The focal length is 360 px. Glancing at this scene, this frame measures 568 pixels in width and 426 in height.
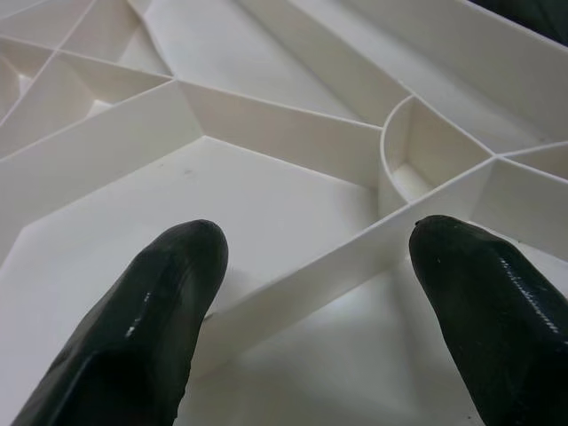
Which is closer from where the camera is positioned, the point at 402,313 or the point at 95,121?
the point at 402,313

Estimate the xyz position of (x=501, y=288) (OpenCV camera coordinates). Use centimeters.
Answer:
(3.9, 1.4, 6.4)

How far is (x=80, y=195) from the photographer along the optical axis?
0.162m

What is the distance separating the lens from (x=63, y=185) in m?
0.158

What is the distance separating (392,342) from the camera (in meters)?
0.107

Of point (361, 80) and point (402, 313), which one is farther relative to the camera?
point (361, 80)

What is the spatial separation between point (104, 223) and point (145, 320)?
0.111 metres

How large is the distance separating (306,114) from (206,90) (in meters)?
0.048

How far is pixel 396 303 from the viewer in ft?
0.374

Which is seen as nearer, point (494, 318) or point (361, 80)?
point (494, 318)

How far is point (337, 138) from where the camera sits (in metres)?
0.138

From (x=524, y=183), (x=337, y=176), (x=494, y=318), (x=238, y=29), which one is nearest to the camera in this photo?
(x=494, y=318)

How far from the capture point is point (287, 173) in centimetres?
15.4

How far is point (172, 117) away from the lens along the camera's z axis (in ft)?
0.547

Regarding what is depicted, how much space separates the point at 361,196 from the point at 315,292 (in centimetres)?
4.8

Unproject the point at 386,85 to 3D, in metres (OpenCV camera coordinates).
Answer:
(0.040, -0.051, 0.144)

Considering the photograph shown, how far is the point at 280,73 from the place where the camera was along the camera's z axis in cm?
19.3

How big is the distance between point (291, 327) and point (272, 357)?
10 mm

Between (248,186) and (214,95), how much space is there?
43 millimetres

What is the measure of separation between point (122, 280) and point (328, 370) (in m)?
0.066

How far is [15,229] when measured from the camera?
152mm

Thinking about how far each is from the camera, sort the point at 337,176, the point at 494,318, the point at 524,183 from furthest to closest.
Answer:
the point at 337,176 → the point at 524,183 → the point at 494,318

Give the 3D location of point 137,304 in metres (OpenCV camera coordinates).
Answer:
(-0.025, 0.016, 0.061)
